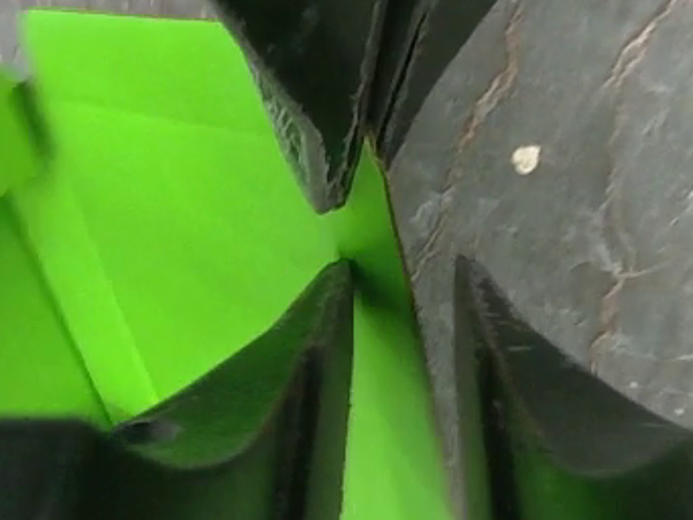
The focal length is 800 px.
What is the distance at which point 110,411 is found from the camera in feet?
0.842

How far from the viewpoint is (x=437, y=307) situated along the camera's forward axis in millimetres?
208

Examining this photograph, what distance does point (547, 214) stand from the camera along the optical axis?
0.628 ft

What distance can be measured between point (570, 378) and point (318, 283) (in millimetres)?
54

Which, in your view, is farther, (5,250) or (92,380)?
(92,380)

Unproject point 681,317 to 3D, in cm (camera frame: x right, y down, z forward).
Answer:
(7.8, 1.3, 18.2)

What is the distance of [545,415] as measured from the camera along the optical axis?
0.266 ft

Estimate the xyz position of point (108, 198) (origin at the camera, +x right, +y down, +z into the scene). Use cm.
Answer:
(-6.1, -1.7, 21.1)

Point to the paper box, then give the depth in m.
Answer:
(159, 238), 0.207 m

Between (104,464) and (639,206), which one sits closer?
(104,464)

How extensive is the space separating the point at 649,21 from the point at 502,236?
0.204 feet

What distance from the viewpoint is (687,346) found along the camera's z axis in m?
0.182

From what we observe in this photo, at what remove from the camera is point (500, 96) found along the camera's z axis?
0.192m

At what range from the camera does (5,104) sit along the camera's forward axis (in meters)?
0.212

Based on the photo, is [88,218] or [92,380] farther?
[92,380]

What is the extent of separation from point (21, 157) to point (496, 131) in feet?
0.411

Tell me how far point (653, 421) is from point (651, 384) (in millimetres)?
117

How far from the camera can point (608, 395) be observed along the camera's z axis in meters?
0.088
